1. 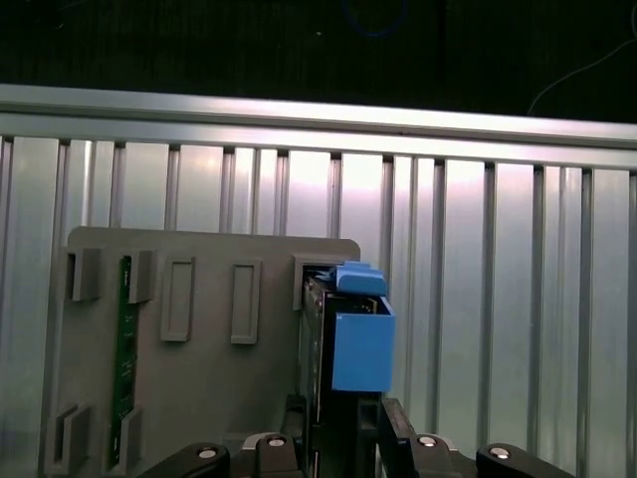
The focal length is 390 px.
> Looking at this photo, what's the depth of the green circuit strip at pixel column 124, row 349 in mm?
The depth is 254 millimetres.
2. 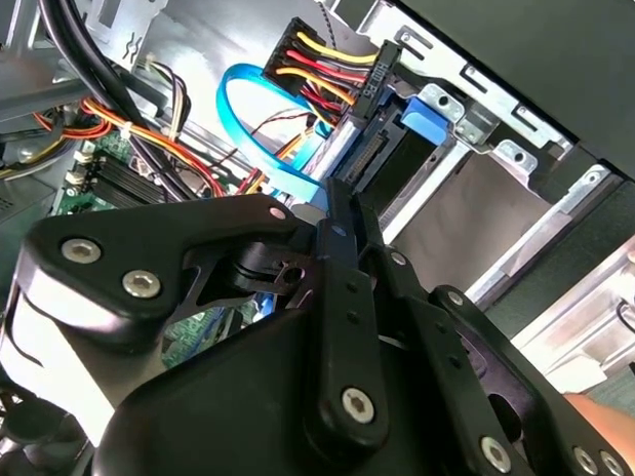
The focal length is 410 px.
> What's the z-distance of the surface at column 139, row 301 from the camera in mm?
Around 68 millimetres.
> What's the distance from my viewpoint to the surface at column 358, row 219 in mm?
Somewhere near 138 millimetres.
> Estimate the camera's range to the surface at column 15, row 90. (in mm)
The surface at column 15, row 90 sits about 205 millimetres away.
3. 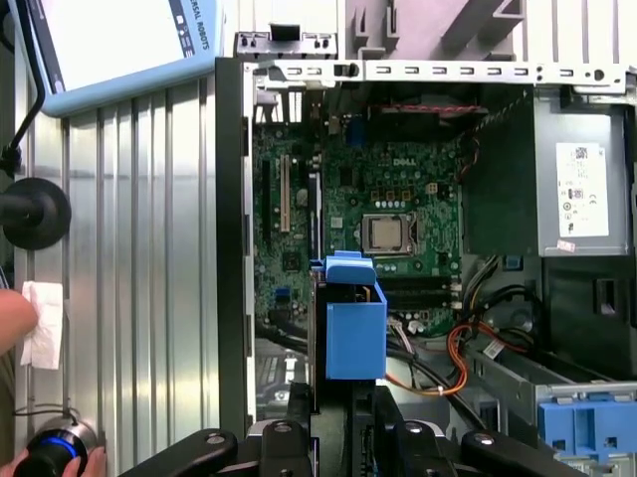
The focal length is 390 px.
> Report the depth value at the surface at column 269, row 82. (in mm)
Approximately 341 millimetres.
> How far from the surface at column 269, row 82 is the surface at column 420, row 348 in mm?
333 millimetres or so.
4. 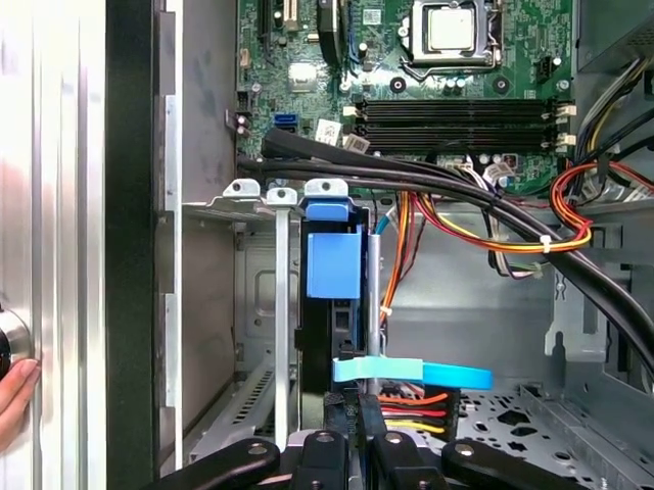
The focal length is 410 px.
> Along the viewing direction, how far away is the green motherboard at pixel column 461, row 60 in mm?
About 289 millimetres.
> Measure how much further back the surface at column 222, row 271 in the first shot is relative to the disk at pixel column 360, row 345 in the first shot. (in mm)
147 millimetres.
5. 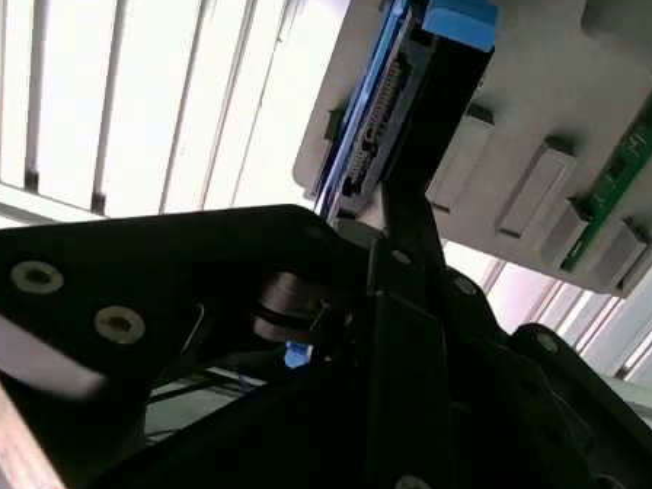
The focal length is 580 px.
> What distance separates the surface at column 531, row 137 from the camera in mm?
About 295 millimetres.
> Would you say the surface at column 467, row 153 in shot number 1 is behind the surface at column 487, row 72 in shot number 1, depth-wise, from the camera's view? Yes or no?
No.
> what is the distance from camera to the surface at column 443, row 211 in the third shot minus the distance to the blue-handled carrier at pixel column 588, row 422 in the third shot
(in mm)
Looks like 151 millimetres.
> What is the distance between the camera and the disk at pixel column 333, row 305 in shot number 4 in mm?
The disk at pixel column 333, row 305 in shot number 4 sits about 165 millimetres away.
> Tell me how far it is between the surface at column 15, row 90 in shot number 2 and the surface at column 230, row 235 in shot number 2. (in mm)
Best guess: 190 millimetres.
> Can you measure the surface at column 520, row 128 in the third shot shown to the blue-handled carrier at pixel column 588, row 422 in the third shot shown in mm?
It's about 249 millimetres.
